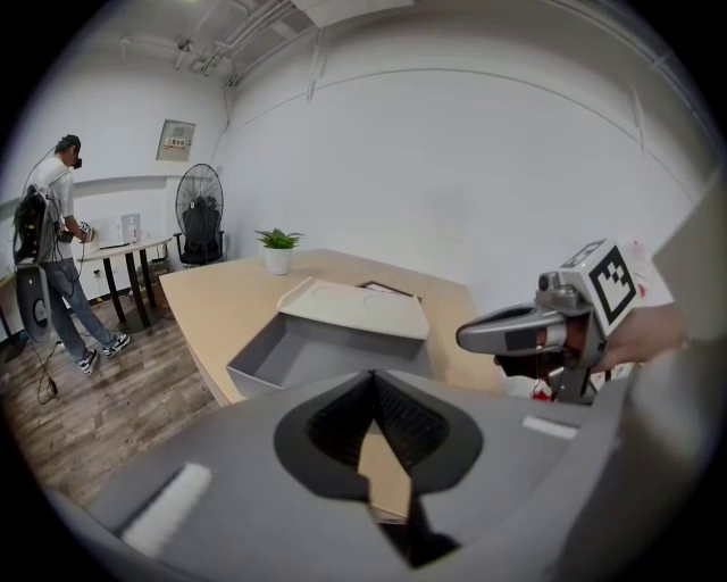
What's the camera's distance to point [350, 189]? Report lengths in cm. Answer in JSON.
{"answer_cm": 104.8}
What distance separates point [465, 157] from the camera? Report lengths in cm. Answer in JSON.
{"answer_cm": 72.0}
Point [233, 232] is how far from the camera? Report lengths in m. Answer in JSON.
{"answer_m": 1.809}
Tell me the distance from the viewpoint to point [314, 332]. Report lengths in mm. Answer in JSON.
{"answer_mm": 273}
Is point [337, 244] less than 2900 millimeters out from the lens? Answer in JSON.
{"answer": true}
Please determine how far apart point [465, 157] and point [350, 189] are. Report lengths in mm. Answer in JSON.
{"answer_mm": 725}
